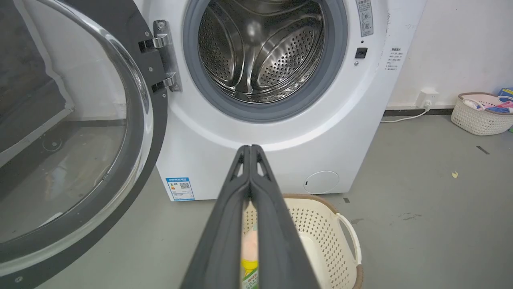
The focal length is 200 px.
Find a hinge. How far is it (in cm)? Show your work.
Pixel: (162, 40)
Edges: (158, 20), (172, 91)
Apparent size = √((172 − 158)² + (91 − 20)²) = 72 px
Actual size ≈ 13.8 cm
Depth = focal length × actual size / apparent size = 200 × 13.8 / 72 = 38.3 cm
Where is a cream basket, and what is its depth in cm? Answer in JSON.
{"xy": [316, 216], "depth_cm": 52.3}
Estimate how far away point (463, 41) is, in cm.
89.2
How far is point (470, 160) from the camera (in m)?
0.82
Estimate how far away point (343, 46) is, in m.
0.40
